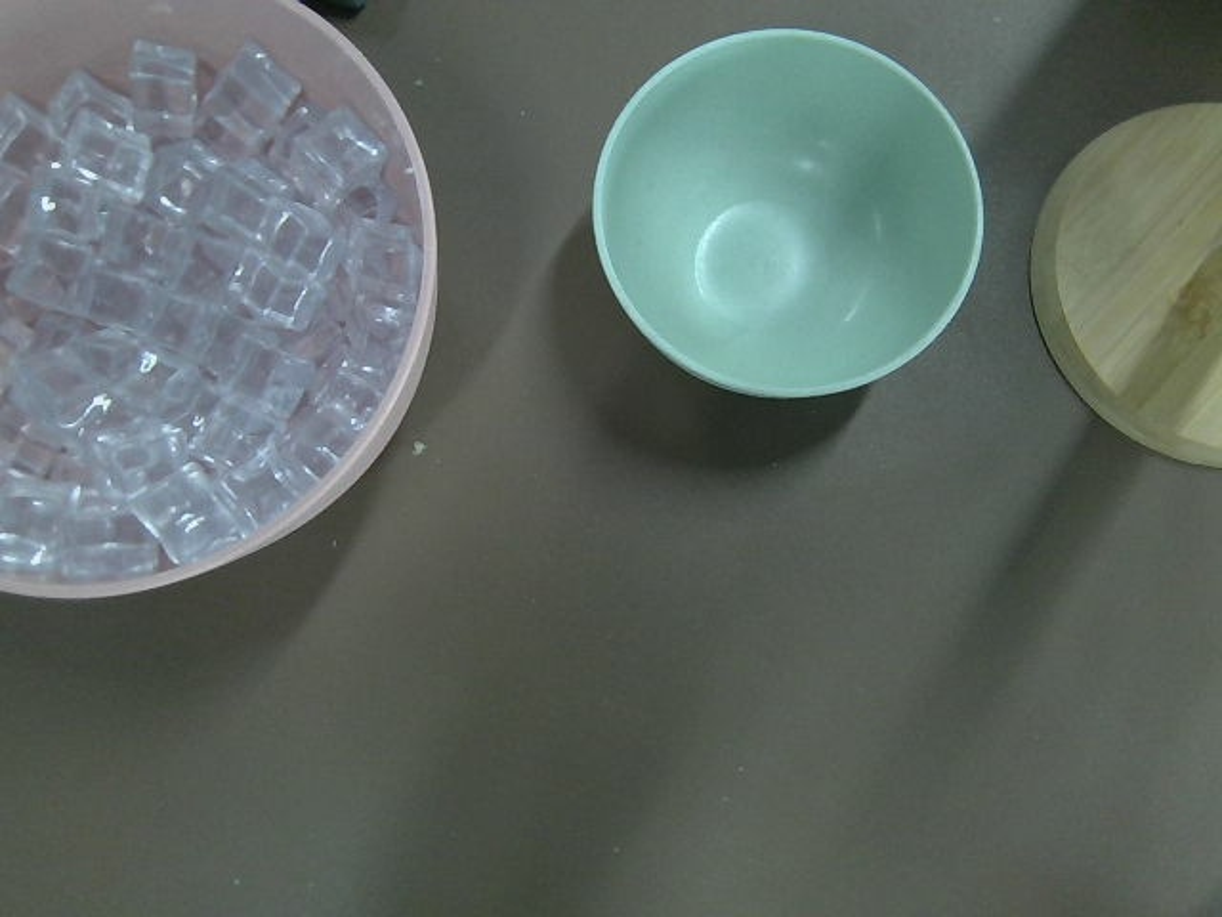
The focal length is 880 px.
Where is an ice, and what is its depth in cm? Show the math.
Pixel: (159, 71)
Edges: (162, 44), (162, 136)
Size in the image = 136 - 44 = 92 px
Real size ≈ 3.0 cm
Distance from the camera = focal length * real size / size in the image = 880 * 3.0 / 92 = 28.7 cm
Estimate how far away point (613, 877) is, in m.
0.323
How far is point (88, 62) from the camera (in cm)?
30.5
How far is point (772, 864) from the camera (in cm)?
32.3
